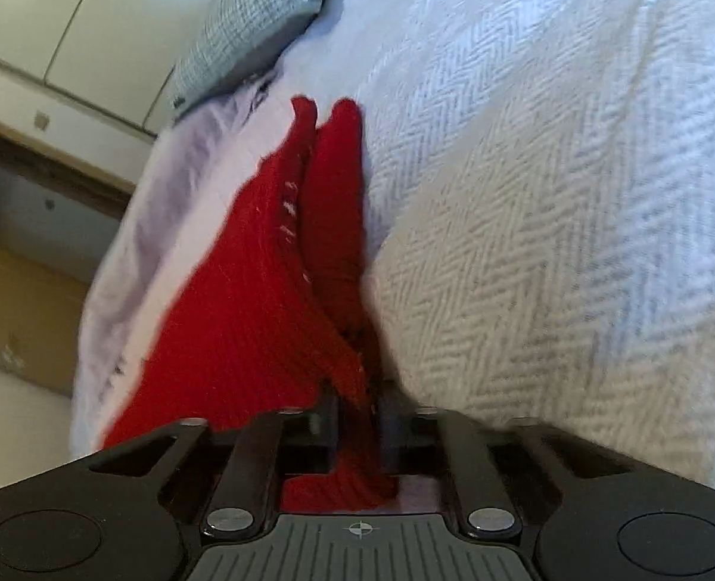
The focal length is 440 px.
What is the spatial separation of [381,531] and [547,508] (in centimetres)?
2.9

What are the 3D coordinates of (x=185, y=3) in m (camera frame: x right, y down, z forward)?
(-0.781, -1.303, 1.632)

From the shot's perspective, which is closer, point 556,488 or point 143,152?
point 556,488

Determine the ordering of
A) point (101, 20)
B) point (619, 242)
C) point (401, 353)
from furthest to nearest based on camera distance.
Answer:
point (101, 20), point (401, 353), point (619, 242)

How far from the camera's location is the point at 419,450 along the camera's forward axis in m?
0.092

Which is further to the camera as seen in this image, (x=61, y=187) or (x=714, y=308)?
(x=61, y=187)

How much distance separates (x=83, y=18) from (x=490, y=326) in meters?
2.291

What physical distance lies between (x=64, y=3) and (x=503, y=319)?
2315 millimetres

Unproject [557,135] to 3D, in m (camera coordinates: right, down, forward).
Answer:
(0.057, -0.044, 0.113)

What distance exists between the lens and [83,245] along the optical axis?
2.455 m

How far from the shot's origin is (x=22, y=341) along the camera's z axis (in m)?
1.778

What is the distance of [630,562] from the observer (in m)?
0.043

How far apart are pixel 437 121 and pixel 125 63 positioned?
218.5 centimetres

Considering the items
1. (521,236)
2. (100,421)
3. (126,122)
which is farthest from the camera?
(126,122)

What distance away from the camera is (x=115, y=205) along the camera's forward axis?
7.787 ft

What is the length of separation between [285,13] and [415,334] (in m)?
0.501

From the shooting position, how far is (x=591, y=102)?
0.105 metres

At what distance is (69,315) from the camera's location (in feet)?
6.770

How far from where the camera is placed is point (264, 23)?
49.6 centimetres

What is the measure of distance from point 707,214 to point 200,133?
755 mm

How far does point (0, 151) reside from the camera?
1887 mm

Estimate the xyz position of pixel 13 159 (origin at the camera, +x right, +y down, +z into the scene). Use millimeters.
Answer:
(-1987, -746, 1950)

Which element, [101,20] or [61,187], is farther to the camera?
[61,187]
